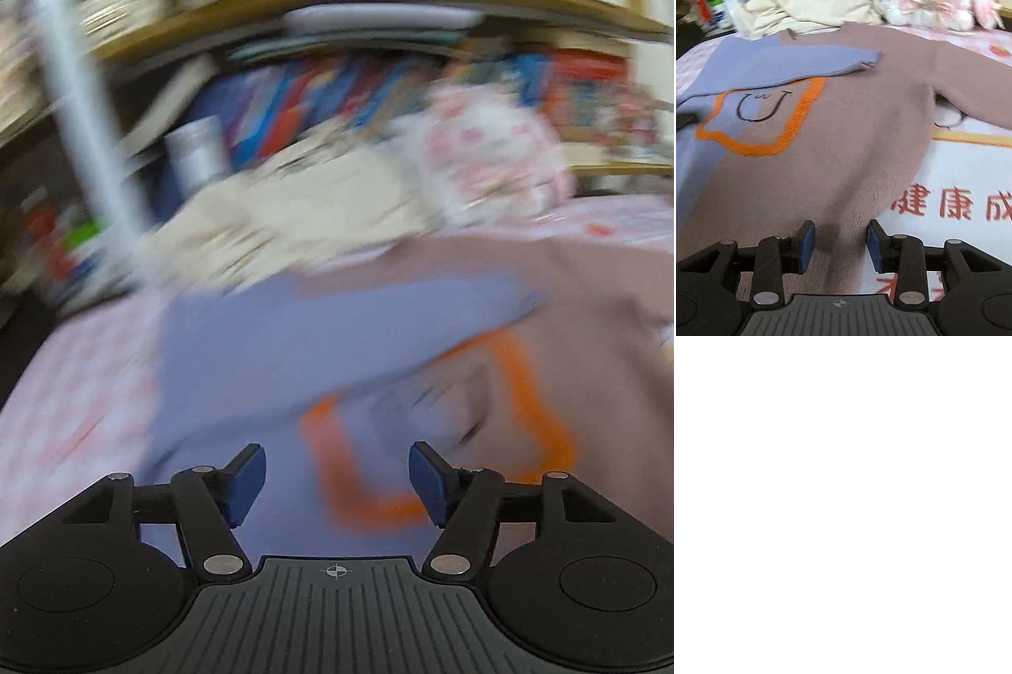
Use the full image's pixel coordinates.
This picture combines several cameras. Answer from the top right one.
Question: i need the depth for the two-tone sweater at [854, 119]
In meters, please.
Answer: I'd estimate 0.231 meters.

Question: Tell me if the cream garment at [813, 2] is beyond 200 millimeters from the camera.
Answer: Yes.

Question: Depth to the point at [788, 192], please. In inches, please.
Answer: I'd estimate 7.5 inches.

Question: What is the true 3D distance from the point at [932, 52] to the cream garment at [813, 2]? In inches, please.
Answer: Roughly 10.9 inches in a straight line.

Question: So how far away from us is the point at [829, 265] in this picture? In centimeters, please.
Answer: Roughly 13.7 centimeters.

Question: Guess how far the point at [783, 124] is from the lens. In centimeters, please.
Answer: It's 24.2 centimeters away.

